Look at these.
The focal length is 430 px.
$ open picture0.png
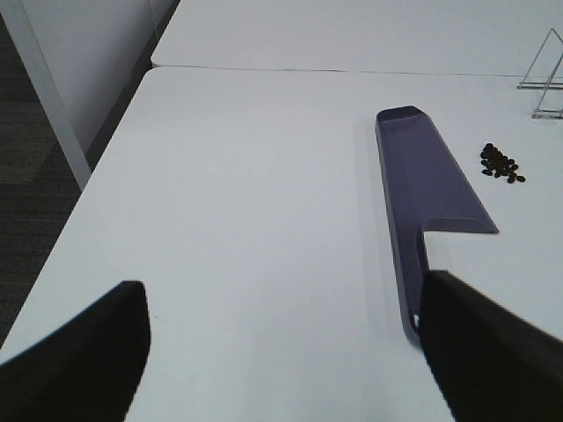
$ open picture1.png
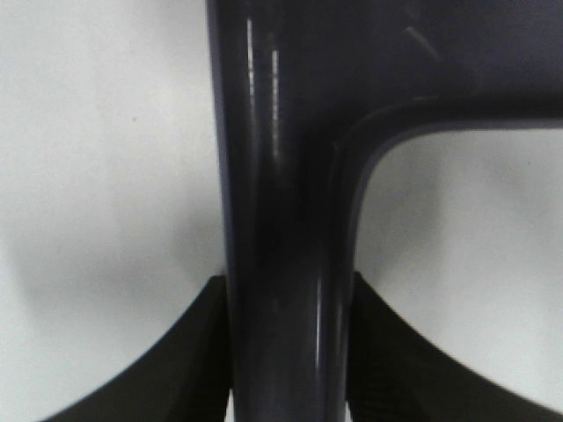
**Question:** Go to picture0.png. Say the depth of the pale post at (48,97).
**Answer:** Approximately 54.2 cm

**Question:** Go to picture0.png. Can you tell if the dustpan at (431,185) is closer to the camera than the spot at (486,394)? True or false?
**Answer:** False

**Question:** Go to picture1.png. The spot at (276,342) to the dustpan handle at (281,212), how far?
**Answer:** Approximately 3.7 cm

